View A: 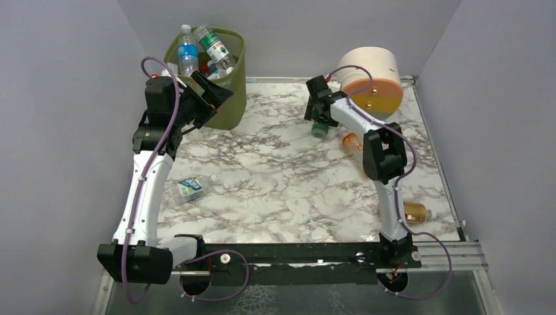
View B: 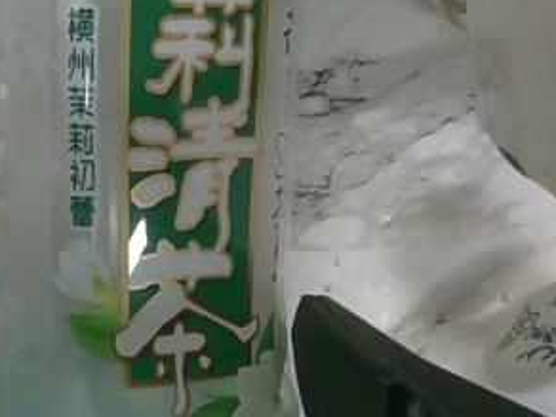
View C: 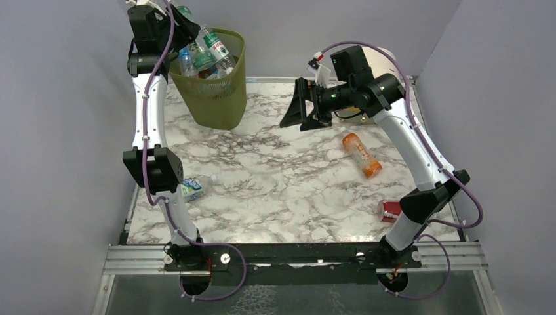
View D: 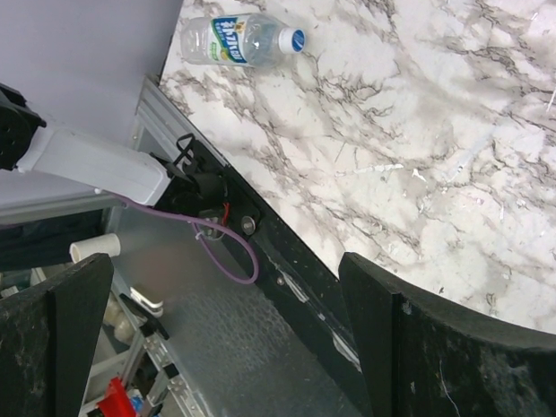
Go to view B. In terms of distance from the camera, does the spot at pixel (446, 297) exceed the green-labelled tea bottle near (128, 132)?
yes
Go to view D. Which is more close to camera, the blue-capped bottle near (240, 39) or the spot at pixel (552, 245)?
the spot at pixel (552, 245)
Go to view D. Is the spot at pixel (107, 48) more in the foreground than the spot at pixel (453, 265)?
no
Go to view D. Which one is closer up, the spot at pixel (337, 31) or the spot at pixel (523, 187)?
the spot at pixel (523, 187)
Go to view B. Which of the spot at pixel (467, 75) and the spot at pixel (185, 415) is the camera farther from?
the spot at pixel (467, 75)
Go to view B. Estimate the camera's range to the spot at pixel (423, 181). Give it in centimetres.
18.9 cm
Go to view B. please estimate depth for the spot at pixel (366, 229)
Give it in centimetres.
19.0 cm
